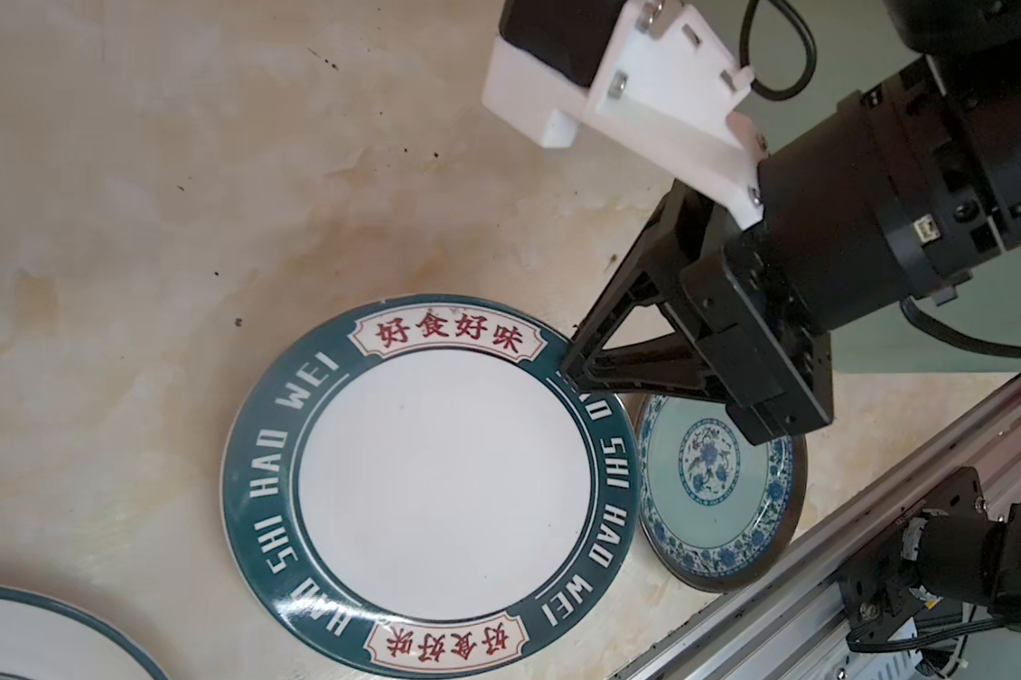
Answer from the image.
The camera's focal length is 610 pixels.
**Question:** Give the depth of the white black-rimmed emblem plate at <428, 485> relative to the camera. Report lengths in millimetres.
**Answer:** Roughly 289 millimetres

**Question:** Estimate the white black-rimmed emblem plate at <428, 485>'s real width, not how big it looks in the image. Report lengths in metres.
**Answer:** Roughly 0.186 metres

